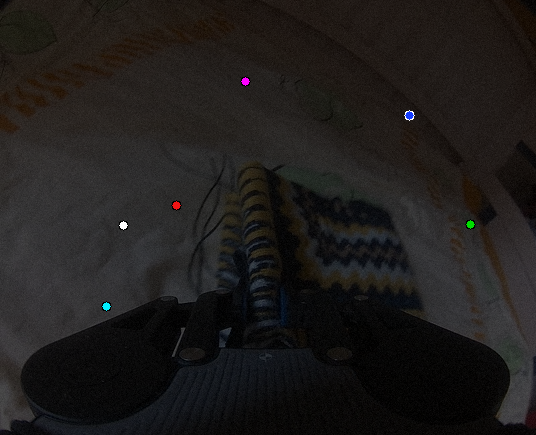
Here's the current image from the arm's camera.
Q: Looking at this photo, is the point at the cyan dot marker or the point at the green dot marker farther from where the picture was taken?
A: The point at the green dot marker.
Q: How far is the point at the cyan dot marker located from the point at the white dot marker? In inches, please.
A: Roughly 2.4 inches.
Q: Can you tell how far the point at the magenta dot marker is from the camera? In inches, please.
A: Roughly 17.2 inches.
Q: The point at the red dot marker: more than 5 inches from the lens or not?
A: Yes.
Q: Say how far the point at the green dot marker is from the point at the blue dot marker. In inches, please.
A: Roughly 22.8 inches.
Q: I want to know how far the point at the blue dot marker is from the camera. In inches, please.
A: Roughly 36.4 inches.
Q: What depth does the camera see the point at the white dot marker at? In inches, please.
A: Roughly 6.3 inches.
